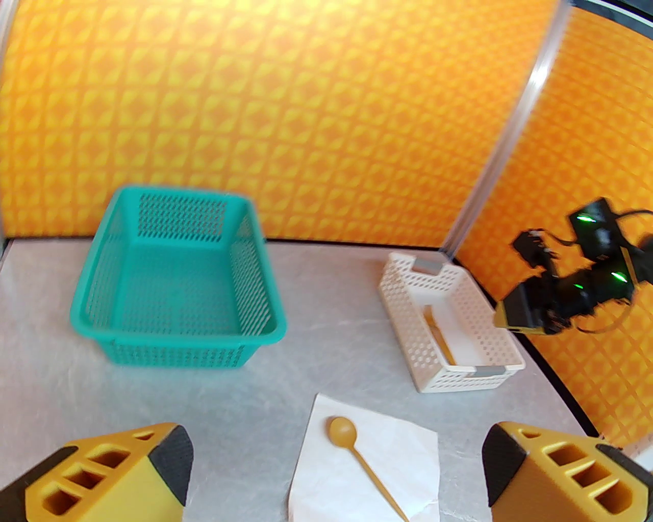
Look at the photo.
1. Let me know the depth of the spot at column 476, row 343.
66.1 centimetres.
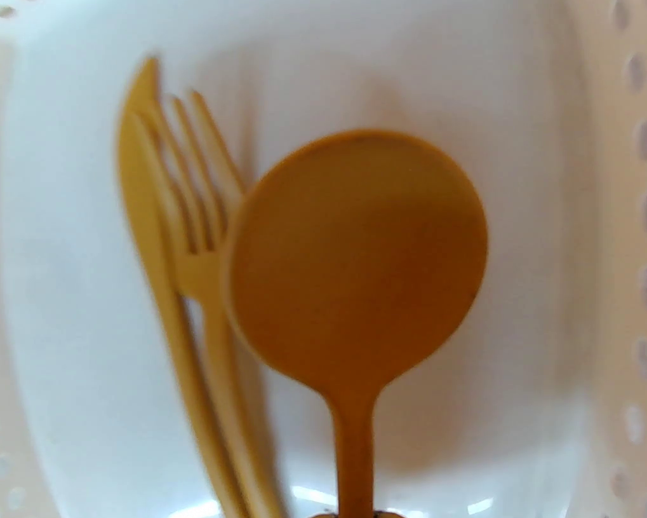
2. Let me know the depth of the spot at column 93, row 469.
11.8 centimetres.
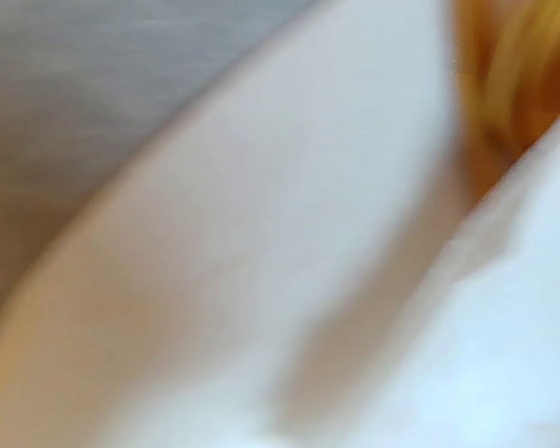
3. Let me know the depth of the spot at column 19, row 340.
10.9 centimetres.
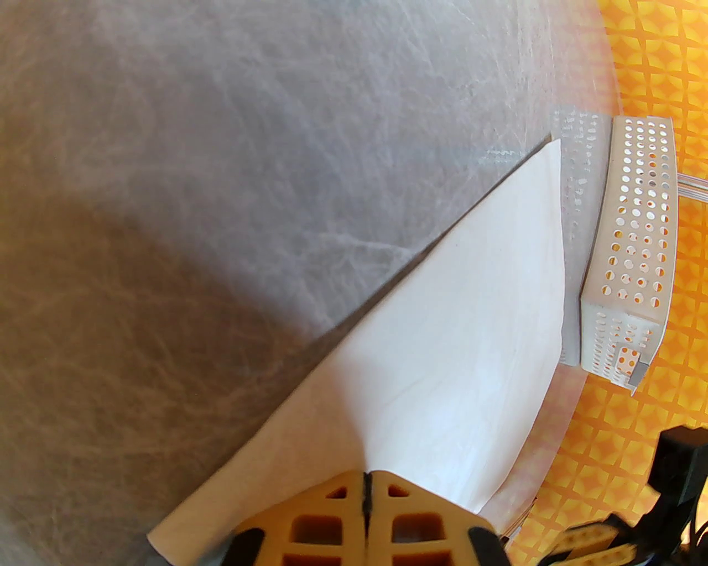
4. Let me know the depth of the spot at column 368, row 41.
6.0 centimetres.
